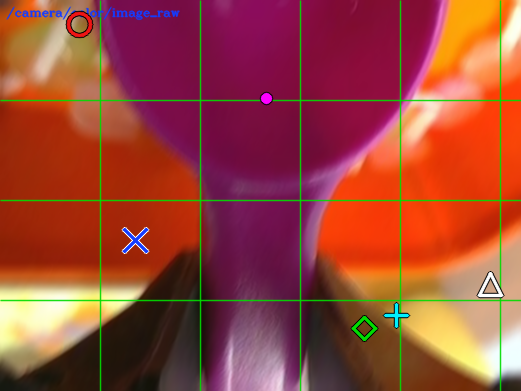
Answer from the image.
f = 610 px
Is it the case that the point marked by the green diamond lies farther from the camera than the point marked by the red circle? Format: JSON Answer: {"result": false}
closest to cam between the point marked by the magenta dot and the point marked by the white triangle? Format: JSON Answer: {"result": "point marked by the magenta dot"}
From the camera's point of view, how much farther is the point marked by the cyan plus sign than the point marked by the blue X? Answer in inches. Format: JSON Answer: {"result_in": 11.4}
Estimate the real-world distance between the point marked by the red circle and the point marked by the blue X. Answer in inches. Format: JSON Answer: {"result_in": 2.3}
